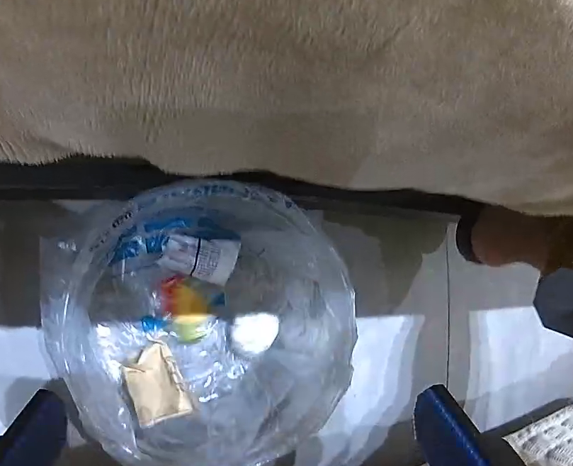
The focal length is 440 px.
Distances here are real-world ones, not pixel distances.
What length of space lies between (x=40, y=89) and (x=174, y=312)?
1.218 feet

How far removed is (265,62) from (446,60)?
42mm

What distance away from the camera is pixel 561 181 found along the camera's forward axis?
17.8 centimetres

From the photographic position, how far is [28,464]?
77mm

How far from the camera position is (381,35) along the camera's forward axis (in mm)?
84

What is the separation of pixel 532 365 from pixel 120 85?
0.802 metres

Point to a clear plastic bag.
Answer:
[298,369]

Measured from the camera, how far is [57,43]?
70 millimetres

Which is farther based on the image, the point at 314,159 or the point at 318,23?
the point at 314,159

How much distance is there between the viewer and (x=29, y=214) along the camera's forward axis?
1.263 feet

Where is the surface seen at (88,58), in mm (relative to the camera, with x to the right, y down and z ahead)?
(-39, -36, 78)

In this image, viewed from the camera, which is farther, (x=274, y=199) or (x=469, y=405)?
(x=469, y=405)

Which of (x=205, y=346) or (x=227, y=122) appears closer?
(x=227, y=122)

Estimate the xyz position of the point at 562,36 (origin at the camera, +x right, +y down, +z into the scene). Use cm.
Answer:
(6.6, -4.8, 8.1)

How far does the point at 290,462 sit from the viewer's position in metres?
0.472

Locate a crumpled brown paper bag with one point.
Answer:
(160,386)

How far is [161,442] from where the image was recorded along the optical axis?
1.124 ft

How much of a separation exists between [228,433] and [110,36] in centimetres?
38.4

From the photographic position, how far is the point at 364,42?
0.086 meters

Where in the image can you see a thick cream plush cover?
[171,0]
